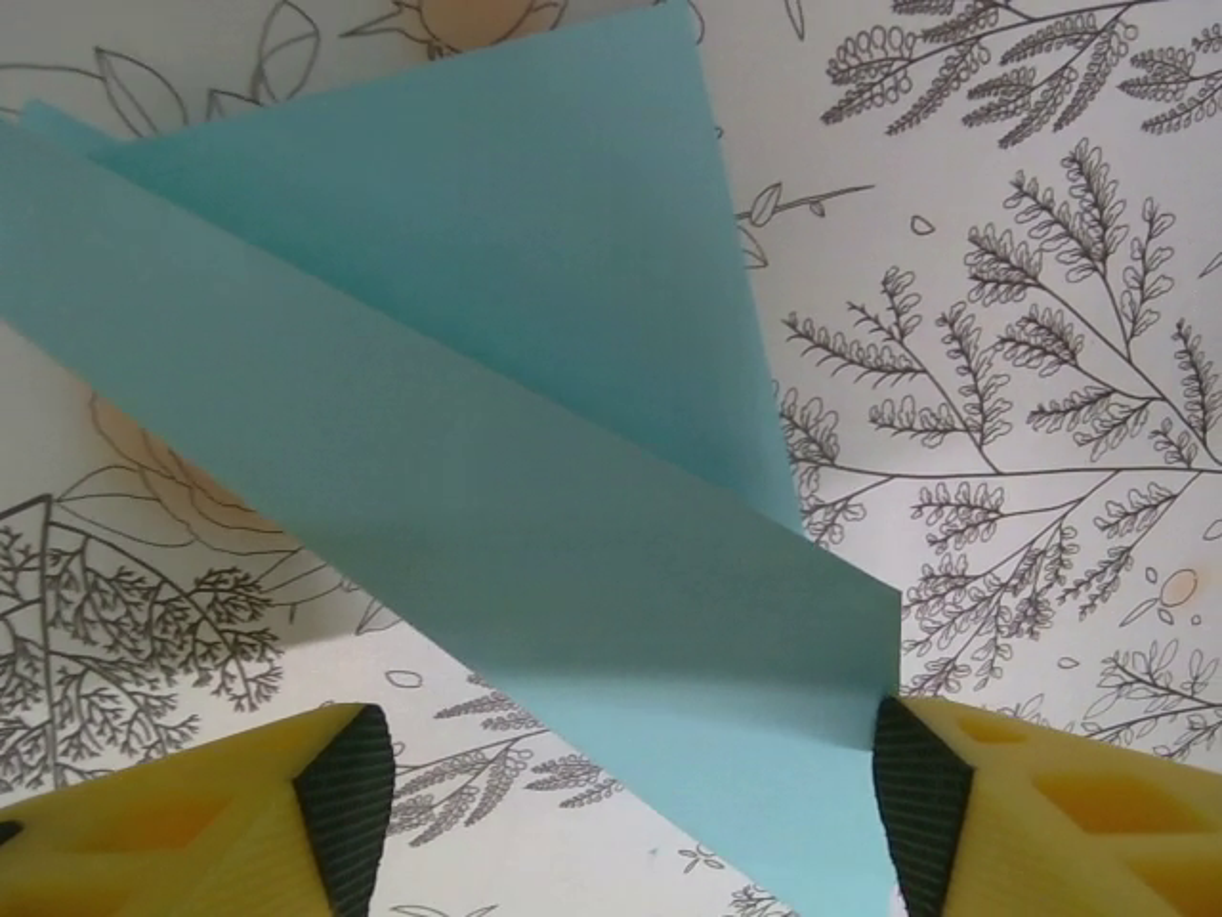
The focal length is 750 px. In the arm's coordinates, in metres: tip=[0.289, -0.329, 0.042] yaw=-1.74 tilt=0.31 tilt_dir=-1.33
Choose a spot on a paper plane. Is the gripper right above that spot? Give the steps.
Paper plane: at (497, 440)
Where the gripper would land: (620, 707)
Gap right in the image ≈ -0.013 m
Gap up in the image ≈ 0.037 m
Image right, in the arm's axes = (cos(yaw), sin(yaw)) = (cos(-1.74), sin(-1.74)) = (-0.168, -0.986)
Image up, in the arm's axes = (-sin(yaw), cos(yaw)) = (0.986, -0.168)
Move = gap right · image right + gap up · image up = -0.013 · (-0.168, -0.986) + 0.037 · (0.986, -0.168) = (0.039, 0.007) m
Target = tip + move = (0.289, -0.329) + (0.039, 0.007) = (0.328, -0.322) m
Distance to move = √(0.039² + 0.007²) = 0.040 m
Lined up (within 0.02 m)? 0.040 ≥ 0.02, so no
